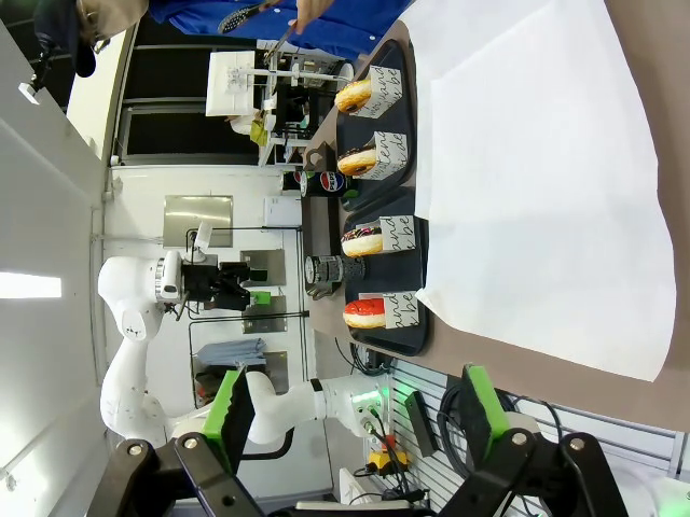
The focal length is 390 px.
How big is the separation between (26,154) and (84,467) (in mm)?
2652

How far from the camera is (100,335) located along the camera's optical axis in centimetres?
331.0

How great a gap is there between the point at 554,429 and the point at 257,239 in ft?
13.322

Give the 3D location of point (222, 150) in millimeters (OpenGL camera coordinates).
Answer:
(-1367, 1288, -4061)

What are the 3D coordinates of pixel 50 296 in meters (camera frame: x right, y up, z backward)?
(-2.362, -0.245, -2.480)

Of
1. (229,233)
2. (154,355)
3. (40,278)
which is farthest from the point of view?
(229,233)

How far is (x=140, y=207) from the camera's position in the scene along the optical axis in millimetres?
3756

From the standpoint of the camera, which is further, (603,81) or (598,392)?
(598,392)

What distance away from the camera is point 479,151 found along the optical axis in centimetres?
39.6

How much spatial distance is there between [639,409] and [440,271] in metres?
0.281

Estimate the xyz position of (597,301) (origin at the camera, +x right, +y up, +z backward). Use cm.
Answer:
(20.0, -2.8, -26.5)

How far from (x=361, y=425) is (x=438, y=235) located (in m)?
0.740

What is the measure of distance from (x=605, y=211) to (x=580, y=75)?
119 mm

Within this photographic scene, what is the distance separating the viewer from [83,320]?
3022 mm

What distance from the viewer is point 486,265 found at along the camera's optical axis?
0.396 meters

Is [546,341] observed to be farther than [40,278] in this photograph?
No

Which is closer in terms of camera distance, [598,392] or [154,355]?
[598,392]

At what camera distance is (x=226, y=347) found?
3970mm

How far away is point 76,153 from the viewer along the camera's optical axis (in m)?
2.816

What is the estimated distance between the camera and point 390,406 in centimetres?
101.0

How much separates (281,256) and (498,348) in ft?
13.343

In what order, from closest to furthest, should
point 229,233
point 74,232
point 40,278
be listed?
point 40,278 < point 74,232 < point 229,233

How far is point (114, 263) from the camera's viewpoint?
65.6 cm
